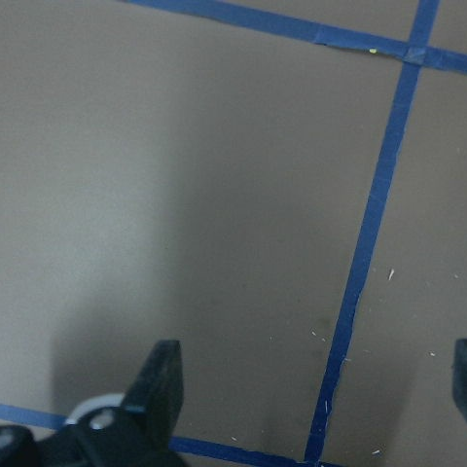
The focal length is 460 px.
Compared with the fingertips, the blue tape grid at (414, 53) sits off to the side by 2.0 in to the right.
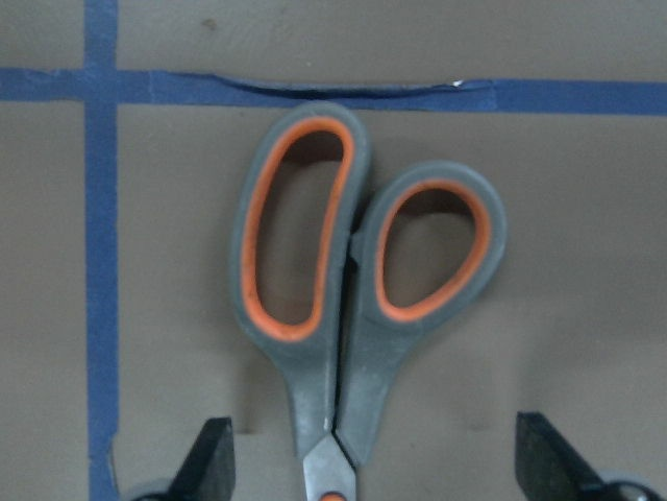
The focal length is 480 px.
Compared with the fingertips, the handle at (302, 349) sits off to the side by 0.8 in to the left.
